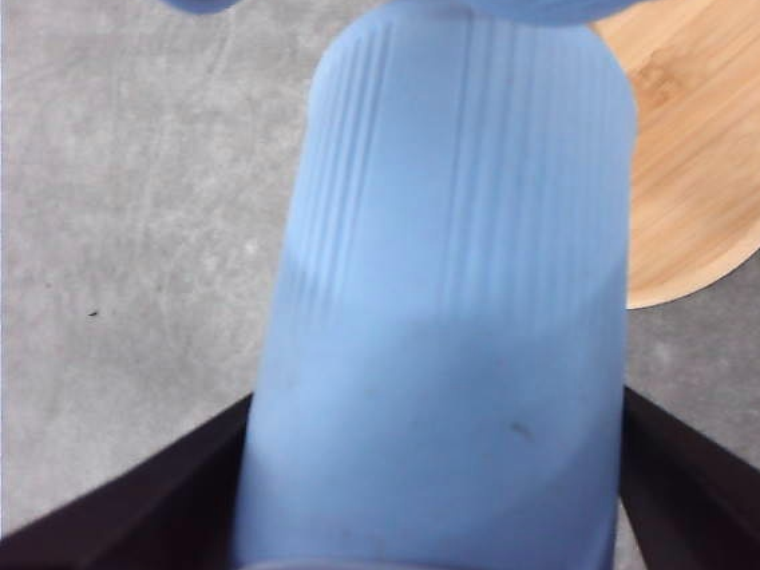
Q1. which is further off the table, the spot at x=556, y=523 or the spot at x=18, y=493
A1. the spot at x=556, y=523

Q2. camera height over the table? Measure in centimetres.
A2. 25.2 cm

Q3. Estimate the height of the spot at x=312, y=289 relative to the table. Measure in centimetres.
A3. 18.3 cm

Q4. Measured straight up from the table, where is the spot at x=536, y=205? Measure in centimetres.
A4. 17.1 cm

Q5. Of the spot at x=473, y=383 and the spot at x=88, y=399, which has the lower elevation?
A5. the spot at x=88, y=399

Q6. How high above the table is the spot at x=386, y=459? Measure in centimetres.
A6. 18.5 cm

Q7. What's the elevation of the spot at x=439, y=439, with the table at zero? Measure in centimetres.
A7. 18.2 cm

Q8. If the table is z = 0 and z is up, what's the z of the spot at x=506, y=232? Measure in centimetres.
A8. 17.5 cm

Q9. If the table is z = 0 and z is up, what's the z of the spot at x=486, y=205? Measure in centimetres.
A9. 17.6 cm

